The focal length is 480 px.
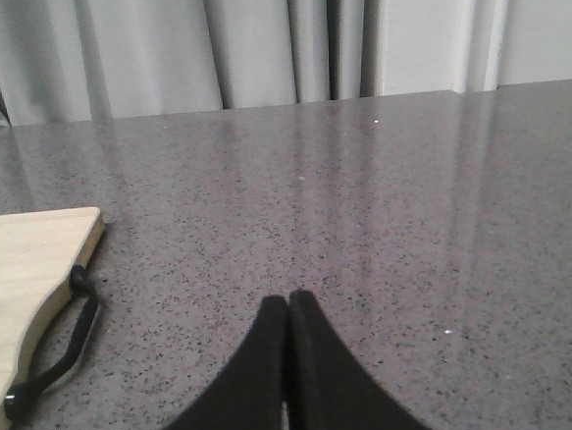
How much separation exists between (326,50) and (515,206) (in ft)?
1.31

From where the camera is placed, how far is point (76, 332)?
263mm

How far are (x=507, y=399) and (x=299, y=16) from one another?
1.862 ft

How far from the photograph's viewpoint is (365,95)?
2.400ft

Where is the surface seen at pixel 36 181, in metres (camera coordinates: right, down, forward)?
(-0.251, -0.034, 0.492)

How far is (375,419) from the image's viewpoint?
0.222ft

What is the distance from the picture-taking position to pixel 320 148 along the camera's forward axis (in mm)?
534

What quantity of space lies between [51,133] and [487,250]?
0.55 metres

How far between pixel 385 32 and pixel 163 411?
60.5 centimetres

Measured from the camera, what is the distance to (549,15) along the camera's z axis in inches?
27.32

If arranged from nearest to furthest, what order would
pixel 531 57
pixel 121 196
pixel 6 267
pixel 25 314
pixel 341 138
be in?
pixel 25 314
pixel 6 267
pixel 121 196
pixel 341 138
pixel 531 57

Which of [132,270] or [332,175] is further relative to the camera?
[332,175]

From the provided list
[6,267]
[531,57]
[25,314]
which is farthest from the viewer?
[531,57]

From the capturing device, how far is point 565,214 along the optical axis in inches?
14.81

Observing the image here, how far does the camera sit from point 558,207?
0.39m

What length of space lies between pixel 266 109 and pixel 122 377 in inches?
19.64

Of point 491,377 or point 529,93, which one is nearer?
point 491,377

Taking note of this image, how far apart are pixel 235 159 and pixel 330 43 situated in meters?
0.29

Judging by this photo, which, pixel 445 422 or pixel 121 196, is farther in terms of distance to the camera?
pixel 121 196

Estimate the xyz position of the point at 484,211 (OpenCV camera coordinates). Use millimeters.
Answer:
(159, -3, 386)

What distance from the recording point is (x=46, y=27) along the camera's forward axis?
2.105 ft

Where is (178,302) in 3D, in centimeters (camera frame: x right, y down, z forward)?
(-6.7, 5.4, 30.3)

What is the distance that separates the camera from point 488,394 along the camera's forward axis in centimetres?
22.9
